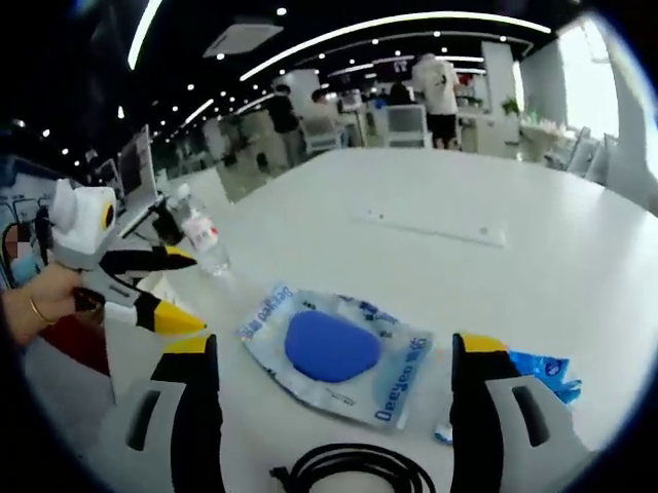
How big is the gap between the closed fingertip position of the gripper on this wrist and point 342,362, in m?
0.09

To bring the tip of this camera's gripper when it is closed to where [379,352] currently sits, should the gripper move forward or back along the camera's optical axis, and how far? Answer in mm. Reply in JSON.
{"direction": "forward", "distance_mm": 62}

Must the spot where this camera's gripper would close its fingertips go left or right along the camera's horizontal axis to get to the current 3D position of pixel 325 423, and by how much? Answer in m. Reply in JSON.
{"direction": "left", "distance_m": 0.019}

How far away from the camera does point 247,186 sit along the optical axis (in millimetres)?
3728

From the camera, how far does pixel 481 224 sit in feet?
1.08

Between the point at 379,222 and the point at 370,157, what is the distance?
1.641 feet

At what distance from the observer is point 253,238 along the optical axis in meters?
0.45

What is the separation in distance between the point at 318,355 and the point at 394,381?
8.0 cm

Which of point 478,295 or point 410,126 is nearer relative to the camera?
point 478,295

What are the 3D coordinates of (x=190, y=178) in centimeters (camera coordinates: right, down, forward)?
(-142.5, -64.3, 177.1)

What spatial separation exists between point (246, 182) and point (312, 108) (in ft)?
6.73

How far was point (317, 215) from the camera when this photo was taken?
18.71 inches

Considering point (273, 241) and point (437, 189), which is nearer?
point (273, 241)

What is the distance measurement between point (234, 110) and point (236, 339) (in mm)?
5143

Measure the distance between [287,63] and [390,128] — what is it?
324.5 centimetres

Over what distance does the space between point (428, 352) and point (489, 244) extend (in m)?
0.23

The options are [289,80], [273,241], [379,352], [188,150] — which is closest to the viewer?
[379,352]

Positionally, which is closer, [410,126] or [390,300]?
[390,300]

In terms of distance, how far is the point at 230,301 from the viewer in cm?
30.2

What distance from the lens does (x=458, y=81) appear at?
1.66m

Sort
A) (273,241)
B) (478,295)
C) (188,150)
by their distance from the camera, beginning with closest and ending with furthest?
(478,295)
(273,241)
(188,150)

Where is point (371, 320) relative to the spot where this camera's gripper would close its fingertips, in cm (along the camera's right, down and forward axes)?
(3.1, 3.1, 9.8)

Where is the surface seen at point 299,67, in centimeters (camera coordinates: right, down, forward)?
(-70.1, -365.8, 341.4)

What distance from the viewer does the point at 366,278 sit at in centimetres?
29.3

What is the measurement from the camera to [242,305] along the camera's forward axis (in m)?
0.29

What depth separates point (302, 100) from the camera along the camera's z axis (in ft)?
9.83

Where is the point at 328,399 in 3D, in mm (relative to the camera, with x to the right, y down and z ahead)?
(-4, 142, 160)
